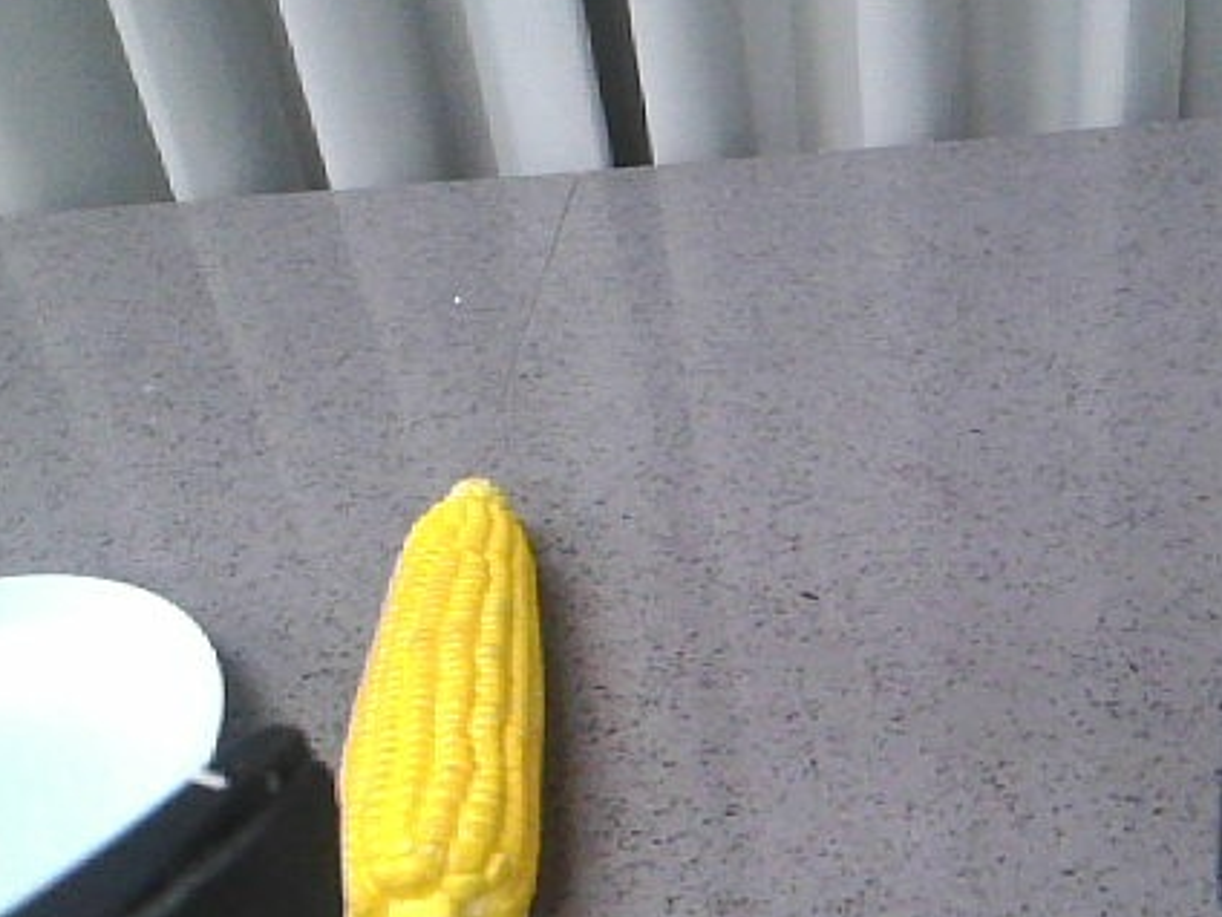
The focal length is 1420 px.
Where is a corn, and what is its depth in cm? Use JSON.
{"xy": [442, 751], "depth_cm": 34.1}
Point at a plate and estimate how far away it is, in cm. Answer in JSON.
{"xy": [33, 713], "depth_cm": 43.0}
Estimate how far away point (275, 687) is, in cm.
43.4
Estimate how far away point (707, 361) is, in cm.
57.6
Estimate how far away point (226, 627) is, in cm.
46.0
